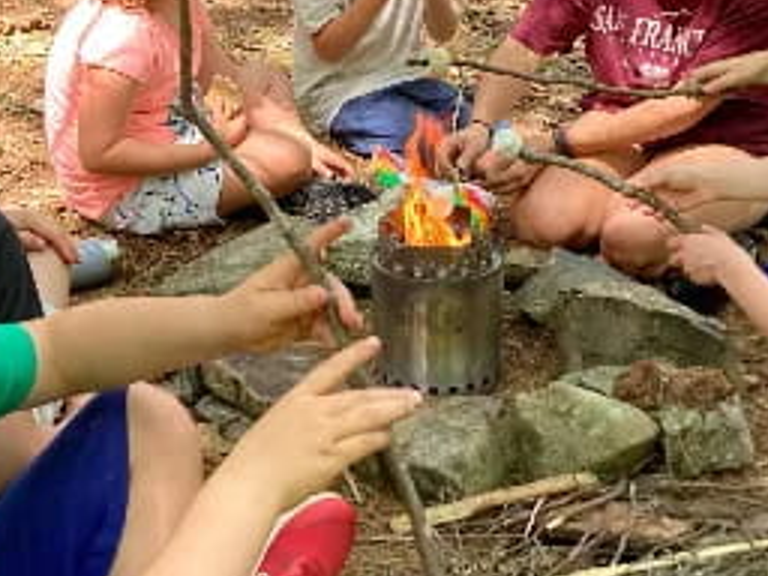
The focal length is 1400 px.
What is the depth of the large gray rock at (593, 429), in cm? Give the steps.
Edges: (514, 429), (659, 429)
Actual span ≈ 31.9 cm
Span in pixels = 659 - 514 = 145 px
Depth = focal length × actual span / span in pixels = 1400 × 31.9 / 145 = 308.0 cm
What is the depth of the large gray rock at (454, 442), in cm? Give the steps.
Edges: (396, 442), (512, 443)
Actual span ≈ 25.5 cm
Span in pixels = √((512 - 396)² + (443 - 442)²) = 116 px
Depth = focal length × actual span / span in pixels = 1400 × 25.5 / 116 = 307.8 cm
